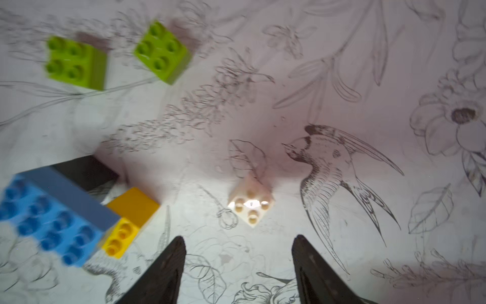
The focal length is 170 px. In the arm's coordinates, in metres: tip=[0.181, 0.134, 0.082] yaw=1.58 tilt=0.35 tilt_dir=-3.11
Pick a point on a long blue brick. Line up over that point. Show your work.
Long blue brick: at (44, 176)
Spot straight below the gripper: (240, 204)
Gap right in the picture ≈ -0.135 m
Gap up in the picture ≈ 0.029 m
Picture right, in the arm's axes = (cos(yaw), sin(yaw)) = (cos(1.58), sin(1.58)) = (-0.009, 1.000)
Picture up, in the arm's axes = (-sin(yaw), cos(yaw)) = (-1.000, -0.009)
Move = gap right × picture right + gap up × picture up = -0.135 × (-0.009, 1.000) + 0.029 × (-1.000, -0.009) = (-0.028, -0.135) m
Target = tip + move = (0.181, 0.134) + (-0.028, -0.135) = (0.153, -0.001) m
Distance to move = √((-0.028)² + (-0.135)²) = 0.138 m
Lined up before moving (within 0.02 m)? 0.138 ≥ 0.02, so no
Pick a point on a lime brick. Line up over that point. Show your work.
Lime brick: at (76, 64)
Spot straight below the gripper: (240, 204)
Gap right in the picture ≈ -0.130 m
Gap up in the picture ≈ 0.106 m
Picture right, in the arm's axes = (cos(yaw), sin(yaw)) = (cos(1.58), sin(1.58)) = (-0.009, 1.000)
Picture up, in the arm's axes = (-sin(yaw), cos(yaw)) = (-1.000, -0.009)
Move = gap right × picture right + gap up × picture up = -0.130 × (-0.009, 1.000) + 0.106 × (-1.000, -0.009) = (-0.105, -0.131) m
Target = tip + move = (0.181, 0.134) + (-0.105, -0.131) = (0.076, 0.003) m
Distance to move = √((-0.105)² + (-0.131)²) = 0.168 m
Lined up before moving (within 0.02 m)? 0.168 ≥ 0.02, so no
